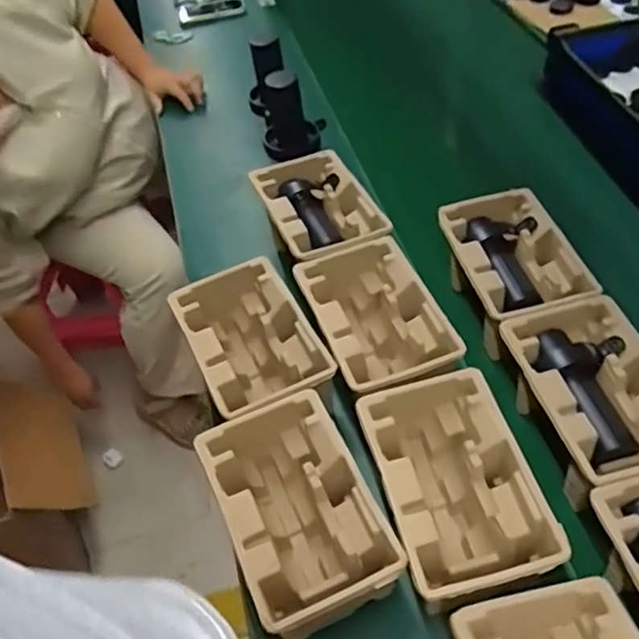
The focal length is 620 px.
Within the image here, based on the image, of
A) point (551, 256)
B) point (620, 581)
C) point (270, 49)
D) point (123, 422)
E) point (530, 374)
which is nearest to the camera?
point (620, 581)

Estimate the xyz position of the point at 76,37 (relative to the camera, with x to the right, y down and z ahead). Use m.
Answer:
(-0.410, -0.476, 1.078)

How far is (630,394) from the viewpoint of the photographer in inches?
27.17

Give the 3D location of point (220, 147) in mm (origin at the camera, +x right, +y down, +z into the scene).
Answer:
(-209, -362, 1325)

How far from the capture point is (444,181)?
1.998m

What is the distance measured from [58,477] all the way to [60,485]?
0.82 inches

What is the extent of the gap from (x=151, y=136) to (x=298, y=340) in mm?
754

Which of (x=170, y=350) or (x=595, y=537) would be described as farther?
(x=170, y=350)

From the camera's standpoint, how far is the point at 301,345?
76.8cm

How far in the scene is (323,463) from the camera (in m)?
0.651

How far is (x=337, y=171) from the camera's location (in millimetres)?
957

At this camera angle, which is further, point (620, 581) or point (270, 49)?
point (270, 49)

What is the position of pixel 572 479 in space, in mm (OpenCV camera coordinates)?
(282, 179, 671)

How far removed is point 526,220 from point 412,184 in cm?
124.8

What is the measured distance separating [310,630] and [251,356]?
1.231 feet

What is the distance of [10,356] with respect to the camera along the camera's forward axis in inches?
79.82

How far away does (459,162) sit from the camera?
1.984 m

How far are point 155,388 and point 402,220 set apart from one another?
3.206 ft

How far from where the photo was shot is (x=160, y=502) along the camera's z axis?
1572mm

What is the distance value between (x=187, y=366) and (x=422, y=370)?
0.826 meters

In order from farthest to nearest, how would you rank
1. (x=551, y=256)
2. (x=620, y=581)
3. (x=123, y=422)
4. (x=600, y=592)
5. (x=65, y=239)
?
(x=123, y=422) → (x=65, y=239) → (x=551, y=256) → (x=620, y=581) → (x=600, y=592)

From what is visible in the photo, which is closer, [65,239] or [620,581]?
[620,581]

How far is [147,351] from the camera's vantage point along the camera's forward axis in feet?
4.638
